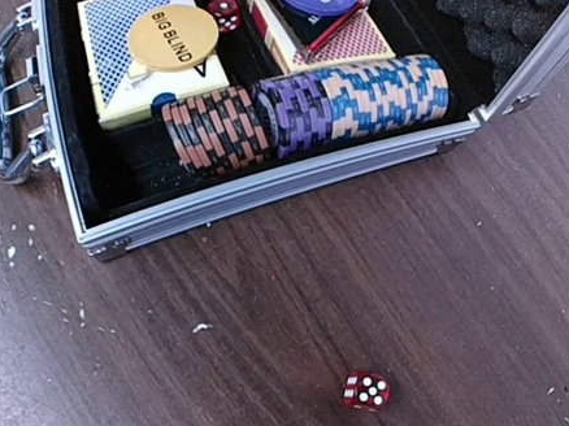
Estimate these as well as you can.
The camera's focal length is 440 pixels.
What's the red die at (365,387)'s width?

0.021 m

